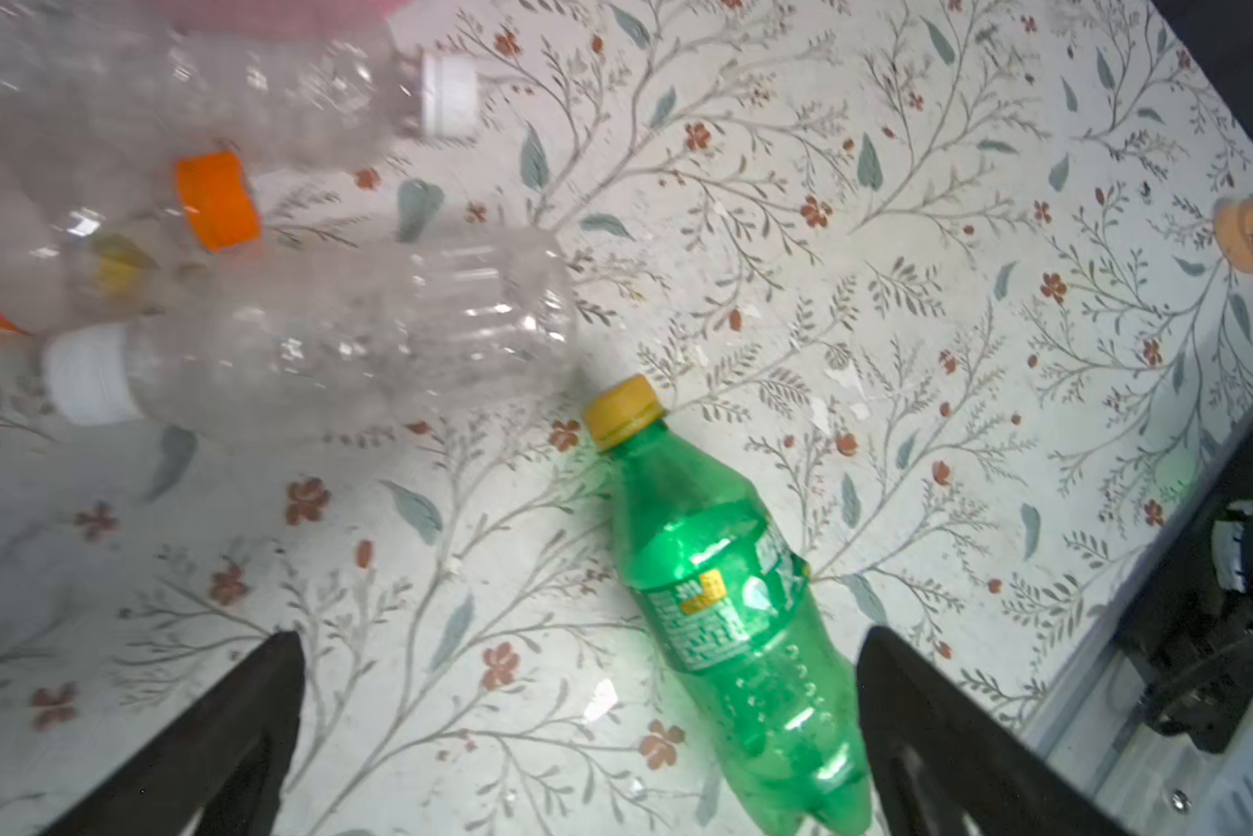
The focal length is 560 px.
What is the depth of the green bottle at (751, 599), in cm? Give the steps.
Physical span ~ 5.8 cm
Opposite edges: (661, 647), (808, 570)
Span in pixels = sqrt((808 - 661)**2 + (647 - 570)**2) = 166 px
Distance from the camera = focal length * physical span / span in pixels = 560 * 5.8 / 166 = 19.6 cm
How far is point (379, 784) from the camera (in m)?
0.20
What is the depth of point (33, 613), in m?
0.19
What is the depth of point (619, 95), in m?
0.29
